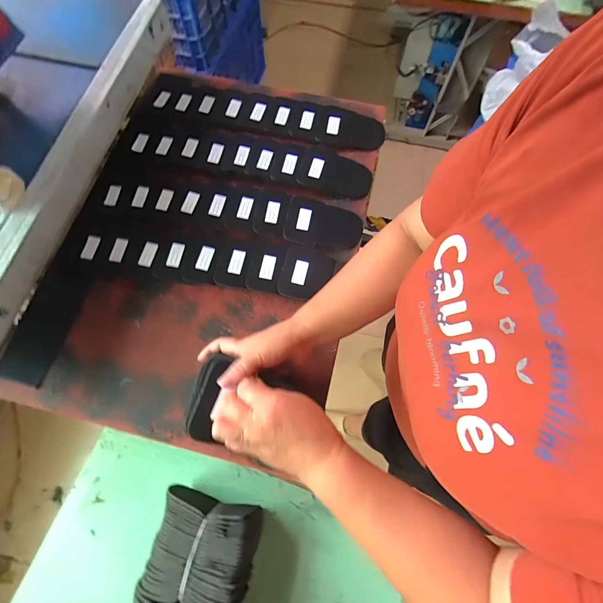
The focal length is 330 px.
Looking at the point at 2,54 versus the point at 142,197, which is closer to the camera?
the point at 2,54

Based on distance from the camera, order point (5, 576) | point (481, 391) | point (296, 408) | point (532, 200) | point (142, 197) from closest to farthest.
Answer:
point (532, 200) < point (481, 391) < point (296, 408) < point (142, 197) < point (5, 576)

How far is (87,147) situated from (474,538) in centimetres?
70.3

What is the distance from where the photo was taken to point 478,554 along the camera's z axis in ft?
0.983

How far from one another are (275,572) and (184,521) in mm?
160

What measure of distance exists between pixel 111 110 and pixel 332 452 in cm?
59.9

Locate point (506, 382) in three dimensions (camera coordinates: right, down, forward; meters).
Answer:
(0.144, 0.057, 0.233)

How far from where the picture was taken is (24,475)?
1.181 metres

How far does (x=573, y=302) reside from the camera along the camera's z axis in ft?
0.666

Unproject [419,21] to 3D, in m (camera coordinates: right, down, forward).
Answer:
(0.457, -1.086, 1.279)

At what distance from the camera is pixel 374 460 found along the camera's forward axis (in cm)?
114.6

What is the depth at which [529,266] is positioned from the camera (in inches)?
8.84

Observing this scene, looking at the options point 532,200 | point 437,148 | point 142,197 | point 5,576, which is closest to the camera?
point 532,200

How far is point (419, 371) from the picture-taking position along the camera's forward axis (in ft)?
1.010

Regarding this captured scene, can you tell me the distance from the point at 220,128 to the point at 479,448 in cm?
67.0

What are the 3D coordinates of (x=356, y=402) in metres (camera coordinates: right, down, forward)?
(0.203, 0.371, 1.219)

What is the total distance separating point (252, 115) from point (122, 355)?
0.512 meters

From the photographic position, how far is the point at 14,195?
45.2 centimetres

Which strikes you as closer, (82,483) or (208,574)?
(208,574)

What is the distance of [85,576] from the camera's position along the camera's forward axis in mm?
485

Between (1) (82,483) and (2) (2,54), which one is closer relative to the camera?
(2) (2,54)

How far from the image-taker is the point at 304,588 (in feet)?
1.587

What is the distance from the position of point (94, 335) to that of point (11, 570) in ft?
3.887
